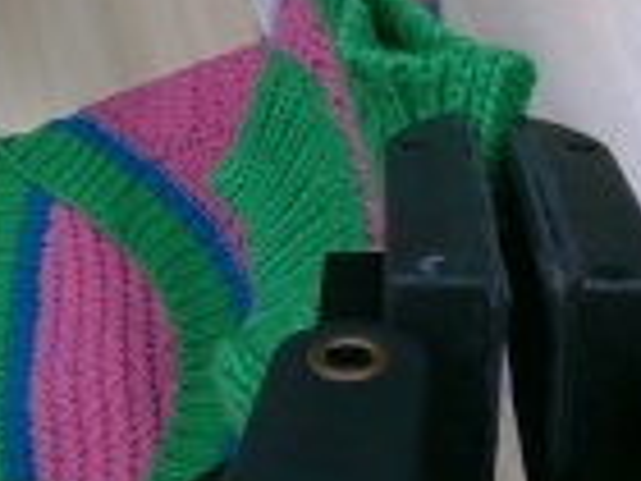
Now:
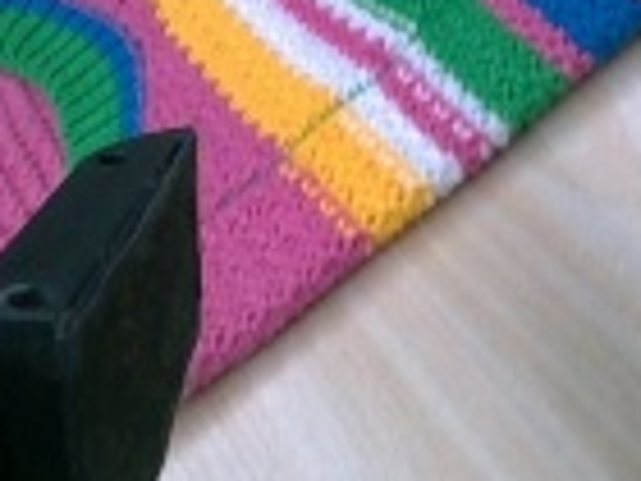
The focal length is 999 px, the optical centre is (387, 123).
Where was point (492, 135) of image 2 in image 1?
out of view
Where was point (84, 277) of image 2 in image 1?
on the gripper
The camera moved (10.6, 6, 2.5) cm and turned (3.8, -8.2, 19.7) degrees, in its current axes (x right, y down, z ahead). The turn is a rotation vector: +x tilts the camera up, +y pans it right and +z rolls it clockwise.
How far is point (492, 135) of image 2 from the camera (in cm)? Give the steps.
Same point in image 1: out of view, so can't triangulate
Depth by eye ≈ 17.7 cm
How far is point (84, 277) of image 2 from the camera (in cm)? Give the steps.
Same point in image 1: it moves with the camera, so can't triangulate
Depth by eye ≈ 7.2 cm
